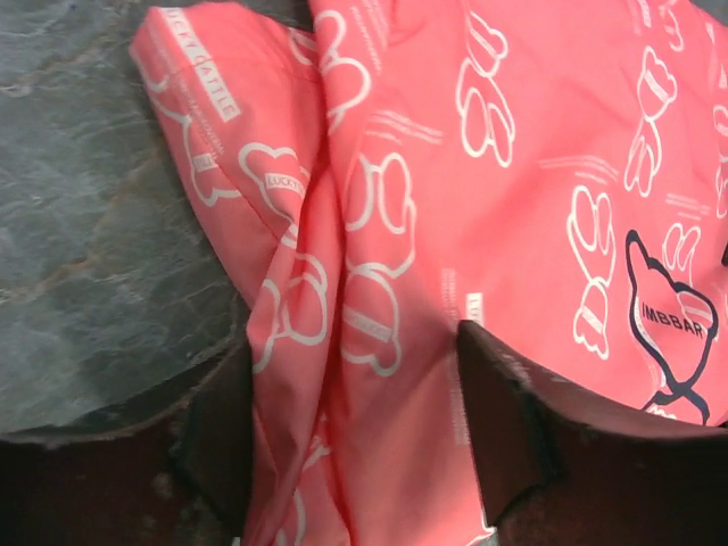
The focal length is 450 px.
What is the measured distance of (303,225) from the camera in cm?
12.5

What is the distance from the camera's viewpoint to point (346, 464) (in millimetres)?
122

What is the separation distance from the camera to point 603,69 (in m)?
0.202

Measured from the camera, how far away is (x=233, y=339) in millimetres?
148

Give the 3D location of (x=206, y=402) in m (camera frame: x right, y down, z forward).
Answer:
(-0.031, 0.025, 0.084)

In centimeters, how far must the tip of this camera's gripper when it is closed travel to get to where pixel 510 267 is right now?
5.4

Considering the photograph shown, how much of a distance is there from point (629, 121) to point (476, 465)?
17.9 centimetres

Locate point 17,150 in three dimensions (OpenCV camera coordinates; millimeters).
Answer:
(-101, -35, 125)

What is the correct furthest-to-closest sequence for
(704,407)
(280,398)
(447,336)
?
(704,407) > (447,336) > (280,398)

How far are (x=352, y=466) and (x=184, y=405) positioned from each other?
0.059 meters

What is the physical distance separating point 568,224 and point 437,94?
2.75 inches

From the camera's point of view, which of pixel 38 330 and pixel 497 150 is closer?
pixel 38 330

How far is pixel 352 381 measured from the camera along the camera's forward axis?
0.124m

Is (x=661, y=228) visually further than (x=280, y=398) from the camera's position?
Yes

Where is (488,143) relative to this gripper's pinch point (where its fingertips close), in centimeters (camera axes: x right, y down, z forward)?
(4.4, -6.4, 0.7)

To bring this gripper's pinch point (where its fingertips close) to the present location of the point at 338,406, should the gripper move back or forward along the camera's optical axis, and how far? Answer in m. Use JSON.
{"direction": "back", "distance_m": 0.024}

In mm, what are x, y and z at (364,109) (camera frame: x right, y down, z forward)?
(-2, -48, 131)

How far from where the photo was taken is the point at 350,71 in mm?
132

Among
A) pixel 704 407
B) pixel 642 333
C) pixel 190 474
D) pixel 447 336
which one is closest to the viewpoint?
pixel 190 474

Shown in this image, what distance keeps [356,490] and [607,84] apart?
0.201 m

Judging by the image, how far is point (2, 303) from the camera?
12.0cm

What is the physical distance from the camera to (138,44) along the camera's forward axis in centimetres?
12.7

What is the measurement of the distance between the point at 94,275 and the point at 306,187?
0.069 meters

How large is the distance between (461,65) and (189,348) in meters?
0.132

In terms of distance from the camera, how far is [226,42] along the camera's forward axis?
129mm

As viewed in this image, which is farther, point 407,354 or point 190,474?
point 407,354

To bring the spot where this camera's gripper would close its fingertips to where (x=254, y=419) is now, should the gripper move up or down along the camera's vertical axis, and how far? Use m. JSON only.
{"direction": "down", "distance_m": 0.018}
